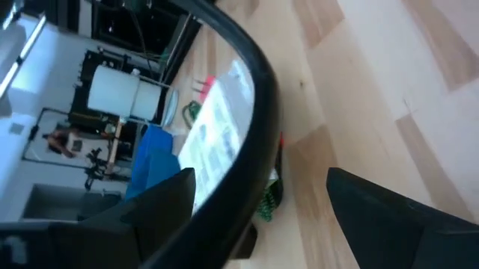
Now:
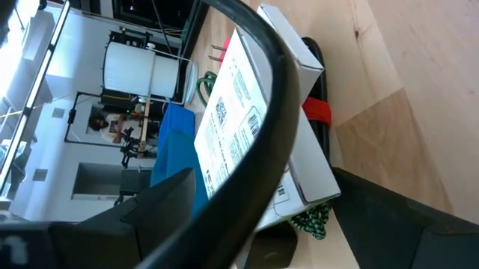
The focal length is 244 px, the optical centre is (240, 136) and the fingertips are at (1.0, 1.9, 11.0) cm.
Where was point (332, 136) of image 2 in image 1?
[284, 154]
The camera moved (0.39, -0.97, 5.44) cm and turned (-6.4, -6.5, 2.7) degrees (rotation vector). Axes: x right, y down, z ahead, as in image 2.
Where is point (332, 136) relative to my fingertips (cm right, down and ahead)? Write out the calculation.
Match in image 1: (284, 154)
Lens distortion: small
Corrected for the turn = (284, 154) rotated by (6.4, 6.5, -2.7) degrees = (313, 124)
Shift in x = 313 - 332 = -19 px
Pixels from centre = 313 - 240 = 73 px
Depth = (focal length * move right - pixels from centre * move ahead) / shift = (244 * 0.39 - 73 * 5.44) / (-19) = (95.16 - 397.12) / (-19) = -301.96 / (-19) = 15.9 cm
Right of the camera = (x - centre x) * depth / focal length = (332 - 240) * 15.9 / 244 = 6.0 cm
Down from the camera = (y - centre y) * depth / focal length = (136 - 136) * 15.9 / 244 = 0.0 cm
From the fingertips = (right, down, depth) - fingertips = (6.0, 0.0, 15.9) - (1.0, 1.9, 11.0) = (5.0, -1.9, 4.9) cm
If I closed now, would that point be between the fingertips? no
